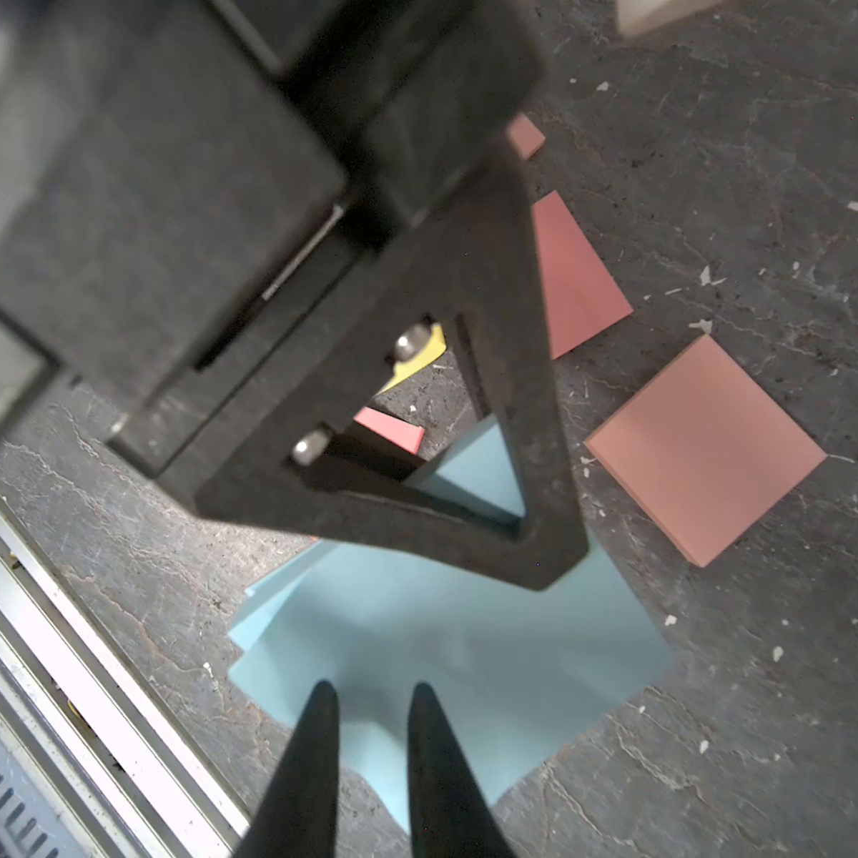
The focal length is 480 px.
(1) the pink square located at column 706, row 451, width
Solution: about 0.080 m
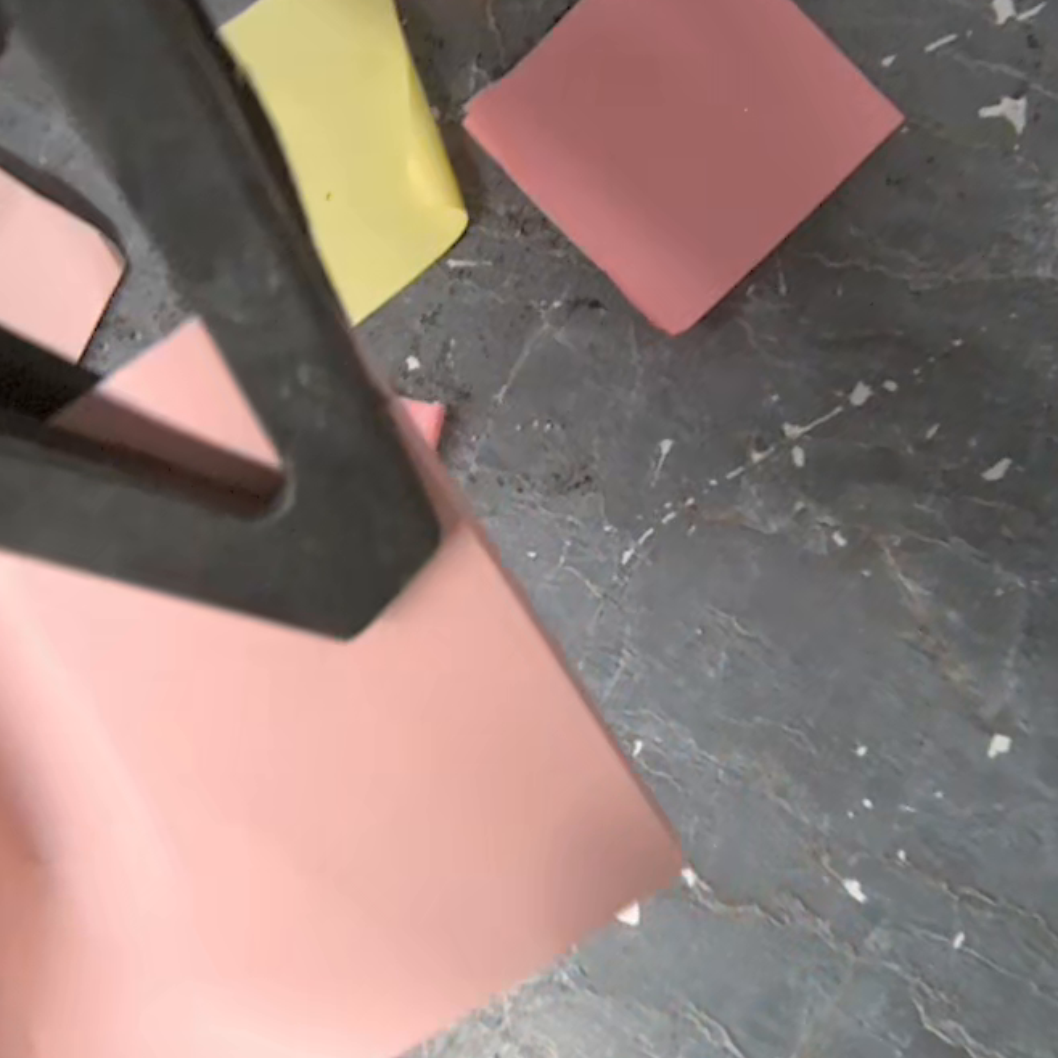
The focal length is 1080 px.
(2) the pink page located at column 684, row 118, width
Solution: about 0.076 m
